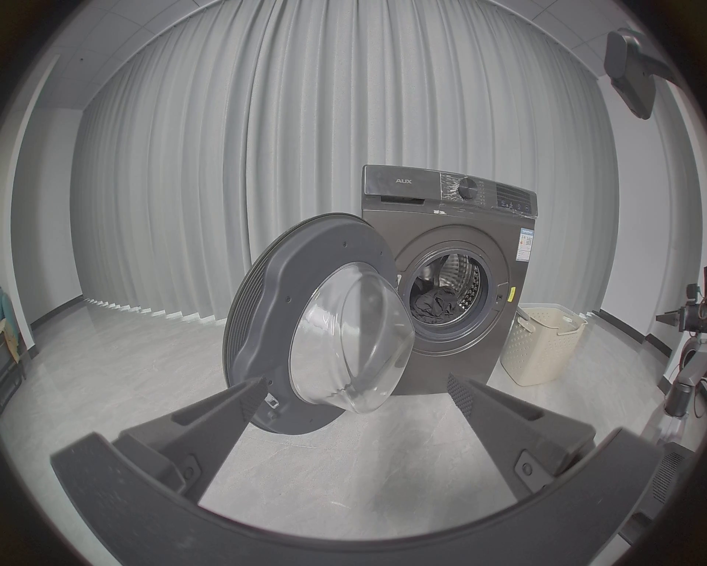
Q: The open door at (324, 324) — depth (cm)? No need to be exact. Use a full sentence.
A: The distance between the lens and the open door at (324, 324) is 26 cm.
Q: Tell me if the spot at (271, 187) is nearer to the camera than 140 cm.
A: Yes.
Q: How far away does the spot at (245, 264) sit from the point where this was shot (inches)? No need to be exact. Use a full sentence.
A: Seen from the camera, the spot at (245, 264) lies at a depth of 41 in.
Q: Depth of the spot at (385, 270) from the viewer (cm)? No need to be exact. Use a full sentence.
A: Relative to the camera, the spot at (385, 270) sits at a depth of 44 cm.
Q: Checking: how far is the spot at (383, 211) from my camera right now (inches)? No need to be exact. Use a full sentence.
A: The spot at (383, 211) has a depth from the camera of 20 in.
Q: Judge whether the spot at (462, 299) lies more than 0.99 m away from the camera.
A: No.
